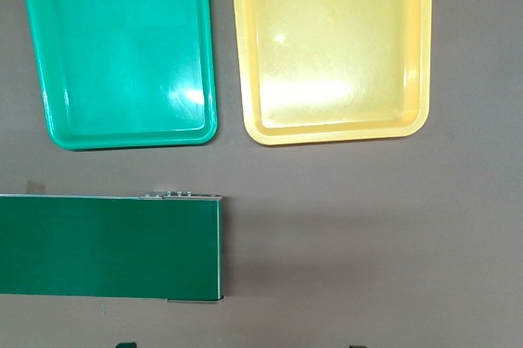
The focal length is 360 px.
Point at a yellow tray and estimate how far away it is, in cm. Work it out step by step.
Location: (335, 69)
Opposite edges: (240, 72), (428, 72)
Apparent size = 428 - 240 = 188 px
Physical size ~ 26.6 cm
Distance = focal length * physical size / apparent size = 360 * 26.6 / 188 = 50.9 cm
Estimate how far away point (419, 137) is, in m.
0.541
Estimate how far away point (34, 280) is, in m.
0.527
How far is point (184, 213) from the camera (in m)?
0.506
